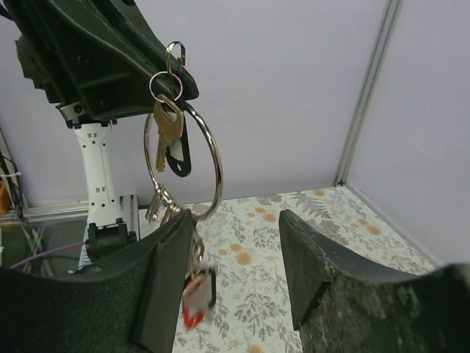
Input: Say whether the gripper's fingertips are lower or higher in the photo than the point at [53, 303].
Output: Higher
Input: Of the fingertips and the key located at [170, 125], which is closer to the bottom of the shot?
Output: The fingertips
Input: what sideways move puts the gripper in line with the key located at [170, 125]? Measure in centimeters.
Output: Left: 3.7 cm
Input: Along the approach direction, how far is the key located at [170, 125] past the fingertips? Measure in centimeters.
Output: 4.5 cm
